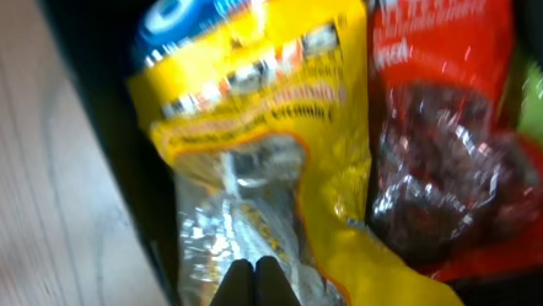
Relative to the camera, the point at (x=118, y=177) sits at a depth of 0.153 meters.
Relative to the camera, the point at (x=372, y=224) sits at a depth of 0.167 meters.
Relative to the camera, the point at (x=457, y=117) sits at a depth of 0.151 meters.
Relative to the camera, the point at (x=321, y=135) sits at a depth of 0.147 meters.
